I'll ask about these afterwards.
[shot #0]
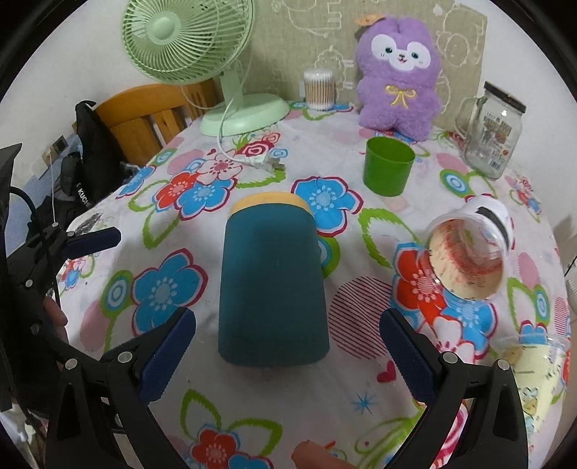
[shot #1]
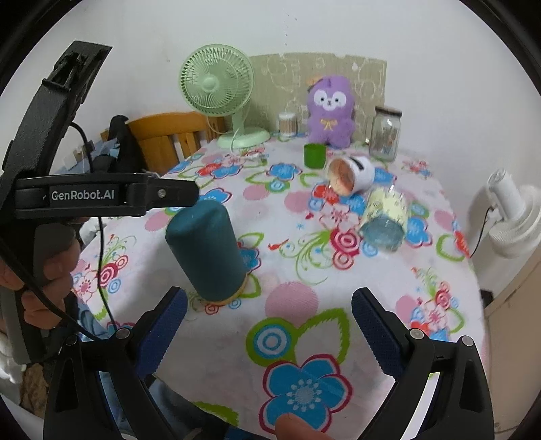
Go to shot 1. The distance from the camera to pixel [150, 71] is 61.3cm.
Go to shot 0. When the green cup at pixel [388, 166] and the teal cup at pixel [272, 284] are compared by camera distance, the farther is the green cup.
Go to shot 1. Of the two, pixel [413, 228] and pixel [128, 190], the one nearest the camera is pixel [128, 190].
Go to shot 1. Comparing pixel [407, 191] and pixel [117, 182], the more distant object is pixel [407, 191].
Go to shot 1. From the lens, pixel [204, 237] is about 16.7cm away.
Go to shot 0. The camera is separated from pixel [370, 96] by 26.1cm.
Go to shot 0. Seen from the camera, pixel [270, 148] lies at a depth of 28.8cm.
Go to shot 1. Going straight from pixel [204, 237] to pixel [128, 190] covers 9.4cm.
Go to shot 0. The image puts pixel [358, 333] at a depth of 14.4cm.
